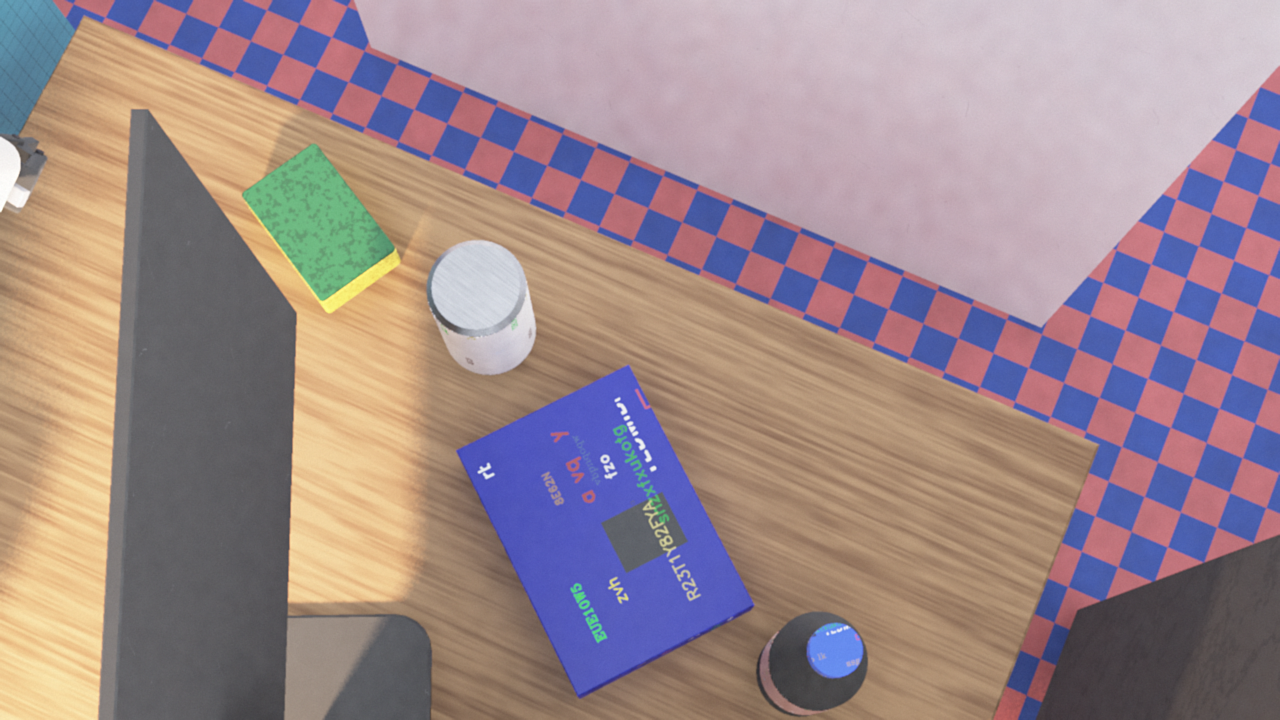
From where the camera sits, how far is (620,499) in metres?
1.218

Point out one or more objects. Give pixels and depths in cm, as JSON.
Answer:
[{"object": "sponge", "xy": [321, 227], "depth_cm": 126.4}, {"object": "box", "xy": [605, 531], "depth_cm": 121.3}]

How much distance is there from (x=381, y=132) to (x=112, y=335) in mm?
814

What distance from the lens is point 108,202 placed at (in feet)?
4.288

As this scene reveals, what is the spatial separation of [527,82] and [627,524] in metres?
0.867

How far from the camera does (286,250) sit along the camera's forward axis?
1.261m

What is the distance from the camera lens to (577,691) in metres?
1.188

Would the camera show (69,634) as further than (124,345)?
Yes

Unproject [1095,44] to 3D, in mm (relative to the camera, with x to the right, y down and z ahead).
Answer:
(346, -239, 1348)

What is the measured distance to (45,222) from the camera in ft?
4.277

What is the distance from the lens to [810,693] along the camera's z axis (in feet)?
3.516

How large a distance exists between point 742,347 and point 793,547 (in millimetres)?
149

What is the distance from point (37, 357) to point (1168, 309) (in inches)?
49.81

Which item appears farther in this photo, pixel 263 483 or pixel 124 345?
pixel 263 483

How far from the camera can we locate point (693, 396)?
4.184 ft

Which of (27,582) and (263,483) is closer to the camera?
(263,483)

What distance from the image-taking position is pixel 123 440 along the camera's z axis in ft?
2.569

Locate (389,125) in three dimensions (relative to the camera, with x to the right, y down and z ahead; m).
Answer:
(-0.290, -0.272, 2.058)
